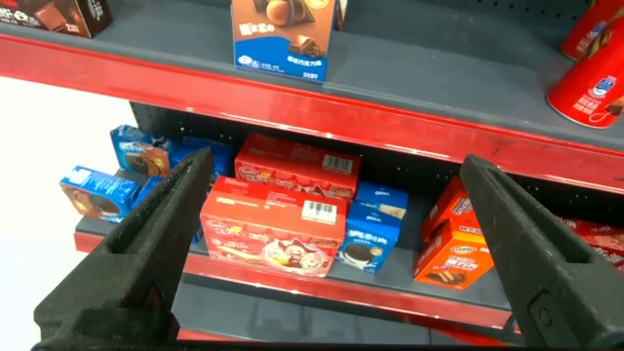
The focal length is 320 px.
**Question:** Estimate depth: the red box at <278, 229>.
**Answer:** Roughly 51 cm.

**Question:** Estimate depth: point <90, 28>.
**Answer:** Roughly 32 cm.

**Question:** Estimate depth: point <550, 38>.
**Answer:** Roughly 46 cm.

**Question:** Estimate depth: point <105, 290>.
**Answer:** Roughly 7 cm.

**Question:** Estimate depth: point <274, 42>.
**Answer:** Roughly 28 cm.

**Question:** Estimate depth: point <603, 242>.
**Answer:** Roughly 61 cm.

